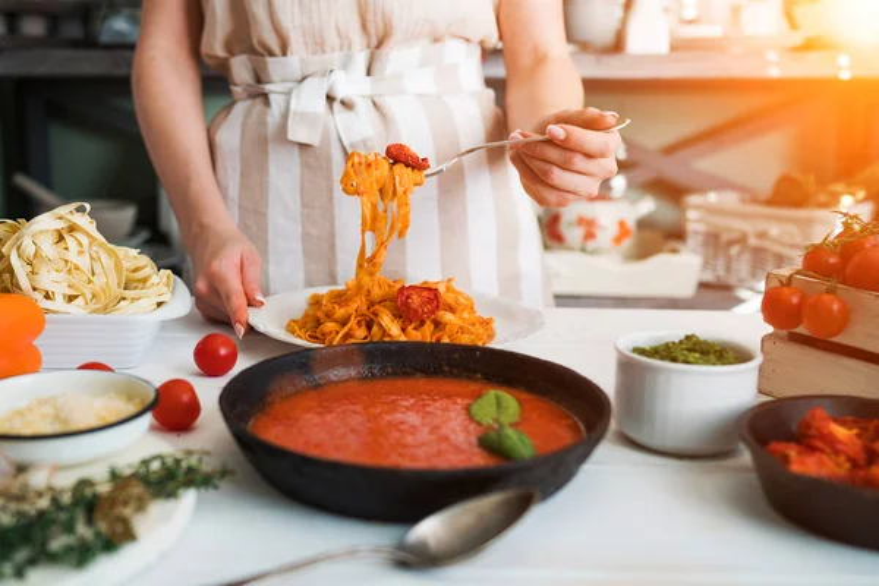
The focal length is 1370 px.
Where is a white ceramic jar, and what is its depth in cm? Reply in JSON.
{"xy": [681, 397], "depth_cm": 93.6}
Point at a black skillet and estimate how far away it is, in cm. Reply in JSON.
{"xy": [402, 482], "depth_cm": 82.7}
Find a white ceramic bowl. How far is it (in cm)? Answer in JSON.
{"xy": [109, 334], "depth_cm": 109.2}
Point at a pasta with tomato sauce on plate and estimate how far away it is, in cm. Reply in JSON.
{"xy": [383, 293], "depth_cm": 120.5}
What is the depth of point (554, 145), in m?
1.190
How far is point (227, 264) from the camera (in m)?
1.195
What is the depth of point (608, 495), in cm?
90.0
